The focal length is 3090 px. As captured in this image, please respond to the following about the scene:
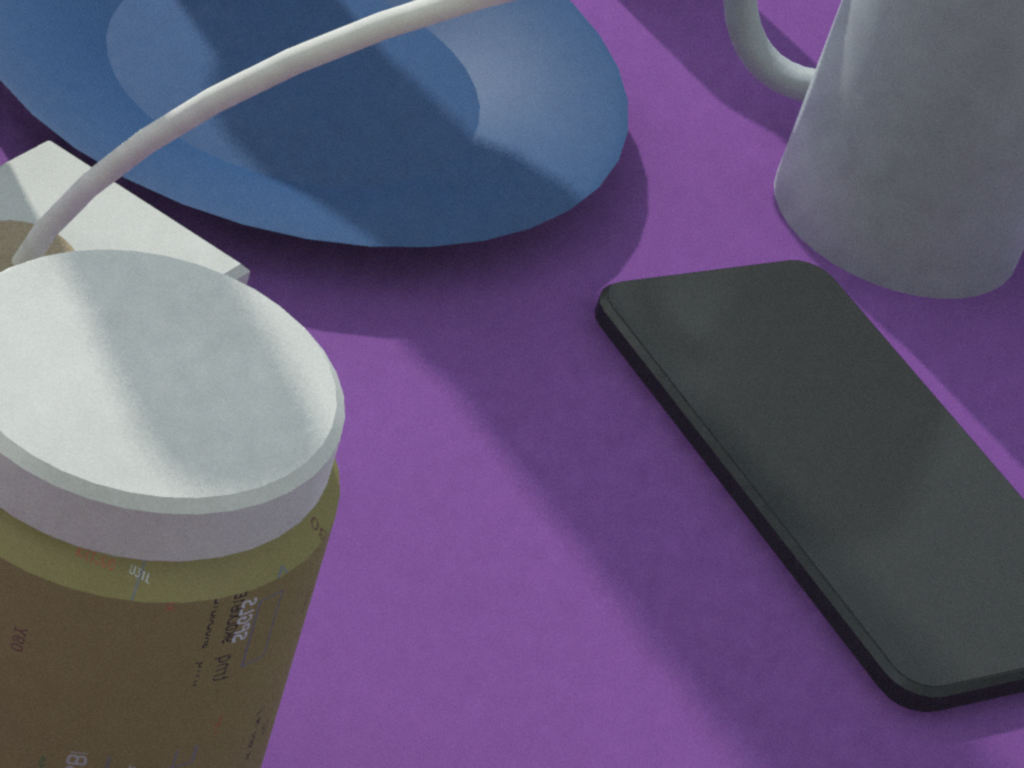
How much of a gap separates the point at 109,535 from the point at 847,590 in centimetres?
26.6

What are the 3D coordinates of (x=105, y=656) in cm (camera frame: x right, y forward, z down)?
(-7.1, 54.3, 4.8)

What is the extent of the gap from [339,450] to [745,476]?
0.103 meters

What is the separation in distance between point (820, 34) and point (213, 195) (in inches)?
10.01

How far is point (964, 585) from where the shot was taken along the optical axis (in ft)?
2.497

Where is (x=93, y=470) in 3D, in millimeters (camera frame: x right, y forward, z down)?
(-72, 528, 15)

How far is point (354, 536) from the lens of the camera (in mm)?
729

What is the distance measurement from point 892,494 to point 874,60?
13.0cm

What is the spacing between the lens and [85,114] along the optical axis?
81.3 cm

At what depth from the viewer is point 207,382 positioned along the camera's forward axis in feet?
1.820

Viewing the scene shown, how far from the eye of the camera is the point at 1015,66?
824mm

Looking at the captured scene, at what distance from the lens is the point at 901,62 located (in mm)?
834

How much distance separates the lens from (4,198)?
749 millimetres

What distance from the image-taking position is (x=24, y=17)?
0.841 metres

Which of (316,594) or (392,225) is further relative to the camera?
(392,225)

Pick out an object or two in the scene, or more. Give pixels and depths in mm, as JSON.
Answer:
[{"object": "phone", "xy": [841, 469], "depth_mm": 785}]

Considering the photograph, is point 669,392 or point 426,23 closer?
point 426,23

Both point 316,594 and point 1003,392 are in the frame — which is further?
point 1003,392
